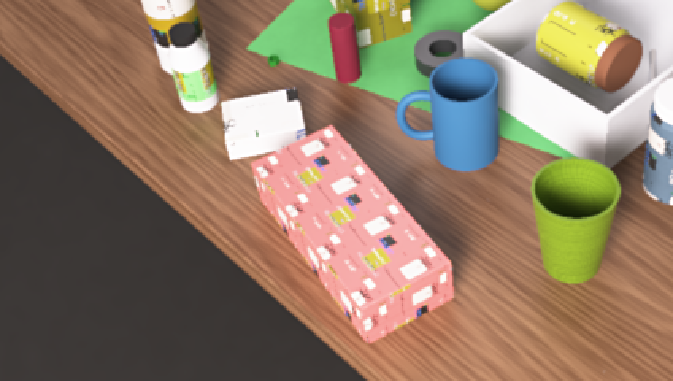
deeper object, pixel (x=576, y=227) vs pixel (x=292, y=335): pixel (x=292, y=335)
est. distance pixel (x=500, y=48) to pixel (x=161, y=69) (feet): 1.3
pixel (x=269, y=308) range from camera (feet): 6.6
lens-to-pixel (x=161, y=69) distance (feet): 4.4
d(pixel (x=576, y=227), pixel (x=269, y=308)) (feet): 3.7
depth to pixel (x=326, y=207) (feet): 3.5
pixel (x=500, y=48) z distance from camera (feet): 4.1
